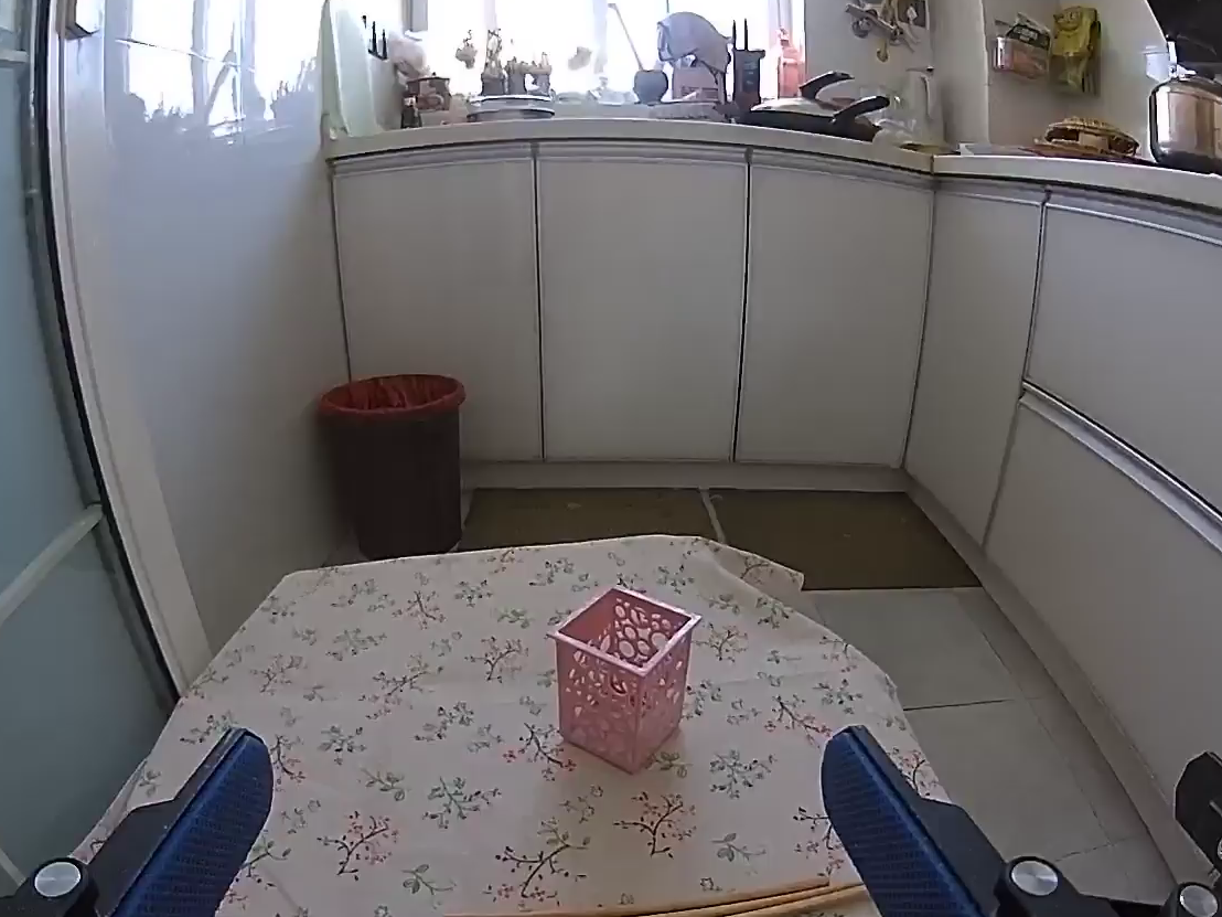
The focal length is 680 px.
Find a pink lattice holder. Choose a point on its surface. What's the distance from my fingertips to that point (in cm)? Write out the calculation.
Where the fingertips would meet: pixel (548, 725), depth ≈ 13.1 cm
Pink lattice holder: pixel (602, 711), depth ≈ 46.1 cm
Forward = object depth - fingertip depth = 46.1 - 13.1 = 33.0 cm
Right of the fingertips ≈ 3.7 cm
Down from the fingertips ≈ 7.8 cm
Total distance = √(forward² + right² + down²) = √(33.0² + 3.7² + 7.8²) = 34.1 cm
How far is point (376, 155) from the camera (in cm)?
112.6
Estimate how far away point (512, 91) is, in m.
1.533
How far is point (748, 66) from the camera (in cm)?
141.0
